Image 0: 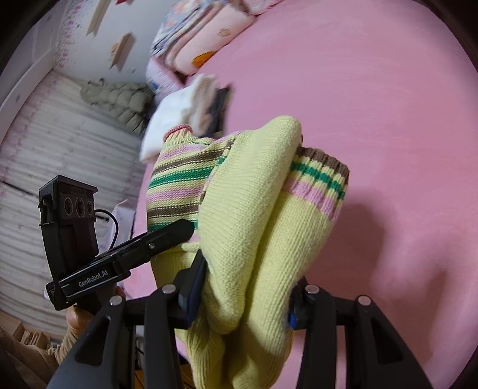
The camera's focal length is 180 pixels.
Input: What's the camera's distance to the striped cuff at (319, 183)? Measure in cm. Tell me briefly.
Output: It's roughly 9.3 cm from the lens.
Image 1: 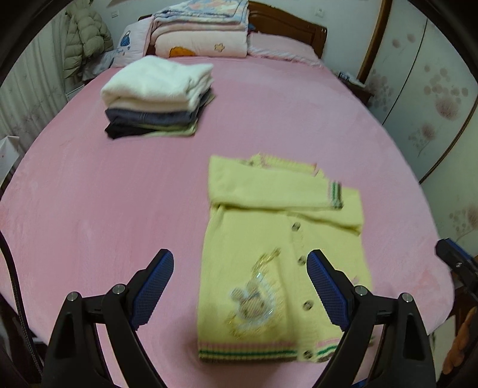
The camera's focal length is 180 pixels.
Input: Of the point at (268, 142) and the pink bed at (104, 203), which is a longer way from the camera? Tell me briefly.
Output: The point at (268, 142) sits farther back.
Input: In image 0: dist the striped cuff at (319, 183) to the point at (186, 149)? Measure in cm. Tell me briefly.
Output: The distance is about 11.4 cm.
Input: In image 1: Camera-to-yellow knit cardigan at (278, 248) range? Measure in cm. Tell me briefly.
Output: Its depth is about 27.8 cm.
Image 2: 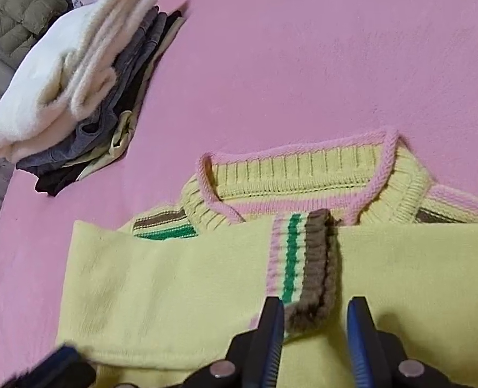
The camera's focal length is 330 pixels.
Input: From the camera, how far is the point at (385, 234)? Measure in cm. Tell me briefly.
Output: It's 14.4 cm away.
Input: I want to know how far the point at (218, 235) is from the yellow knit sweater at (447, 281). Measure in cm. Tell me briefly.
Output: It's about 14.1 cm.
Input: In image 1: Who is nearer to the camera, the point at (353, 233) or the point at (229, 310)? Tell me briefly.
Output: Closer: the point at (229, 310)
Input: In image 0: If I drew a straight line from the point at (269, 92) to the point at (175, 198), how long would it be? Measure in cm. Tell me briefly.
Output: roughly 39.9 cm
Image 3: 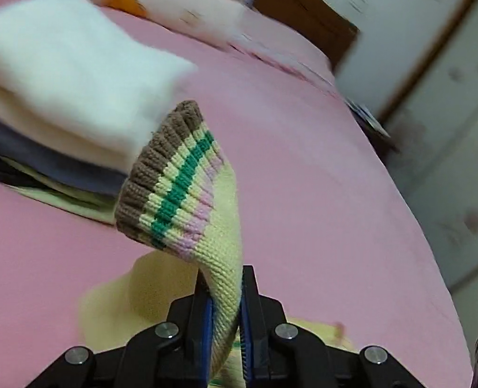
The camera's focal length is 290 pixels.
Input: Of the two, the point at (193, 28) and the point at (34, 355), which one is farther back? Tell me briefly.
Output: That would be the point at (193, 28).
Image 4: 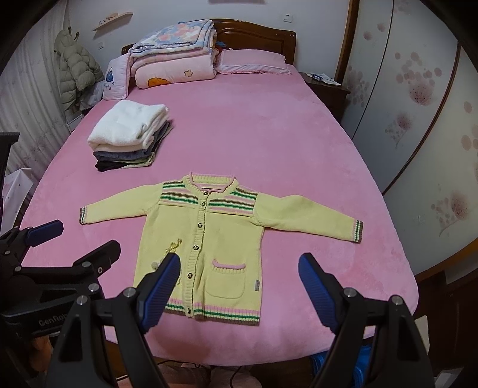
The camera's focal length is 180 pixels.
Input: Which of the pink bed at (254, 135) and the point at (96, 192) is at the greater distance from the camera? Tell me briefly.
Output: The pink bed at (254, 135) lies farther out.
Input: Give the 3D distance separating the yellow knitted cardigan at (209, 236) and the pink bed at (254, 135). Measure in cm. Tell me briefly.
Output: Approximately 46.1 cm.
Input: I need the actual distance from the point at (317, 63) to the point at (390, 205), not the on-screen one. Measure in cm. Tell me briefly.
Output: Around 160.6 cm, point to point.
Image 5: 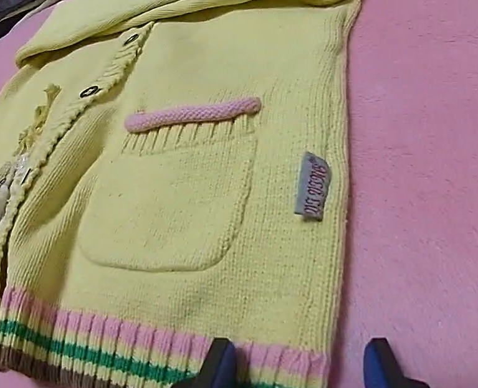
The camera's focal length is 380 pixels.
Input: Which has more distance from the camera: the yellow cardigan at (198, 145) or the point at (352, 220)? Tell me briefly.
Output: Looks like the yellow cardigan at (198, 145).
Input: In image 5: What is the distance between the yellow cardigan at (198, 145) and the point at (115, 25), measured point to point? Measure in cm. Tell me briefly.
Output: Just about 19.3 cm.
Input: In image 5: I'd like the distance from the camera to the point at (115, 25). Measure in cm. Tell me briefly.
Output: Roughly 29.0 cm.
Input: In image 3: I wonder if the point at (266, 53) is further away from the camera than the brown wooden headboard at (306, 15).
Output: no
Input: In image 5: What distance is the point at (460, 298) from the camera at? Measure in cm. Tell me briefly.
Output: Its depth is about 10.3 cm.
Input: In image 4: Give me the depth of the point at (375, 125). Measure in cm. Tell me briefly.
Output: 111.3 cm or so.
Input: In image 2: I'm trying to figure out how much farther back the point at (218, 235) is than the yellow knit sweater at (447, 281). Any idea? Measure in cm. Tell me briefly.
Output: My estimate is 9.5 cm.
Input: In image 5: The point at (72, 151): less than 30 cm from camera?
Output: yes
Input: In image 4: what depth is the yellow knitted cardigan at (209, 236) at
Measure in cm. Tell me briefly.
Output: Roughly 44.0 cm.
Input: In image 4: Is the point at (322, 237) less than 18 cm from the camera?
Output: no
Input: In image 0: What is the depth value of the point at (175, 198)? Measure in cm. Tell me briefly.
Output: That's 14.1 cm.
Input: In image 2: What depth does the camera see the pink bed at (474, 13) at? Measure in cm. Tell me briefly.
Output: It's about 16.8 cm away.
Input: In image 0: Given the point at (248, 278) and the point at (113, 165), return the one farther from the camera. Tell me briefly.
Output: The farther one is the point at (113, 165).
